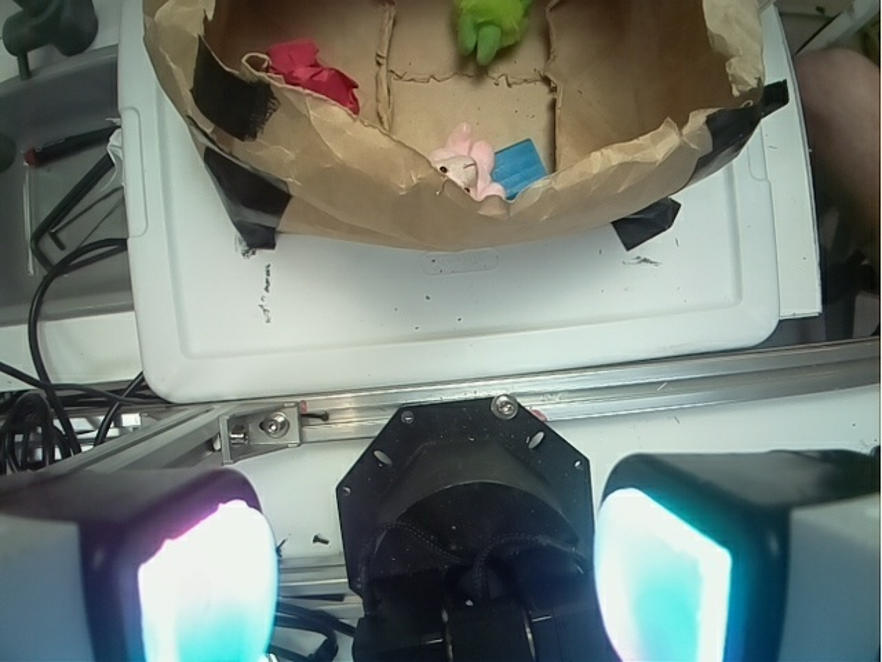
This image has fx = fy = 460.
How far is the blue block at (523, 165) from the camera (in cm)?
28.0
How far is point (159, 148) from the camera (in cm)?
27.5
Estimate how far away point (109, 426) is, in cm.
27.4
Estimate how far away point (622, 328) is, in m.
0.276
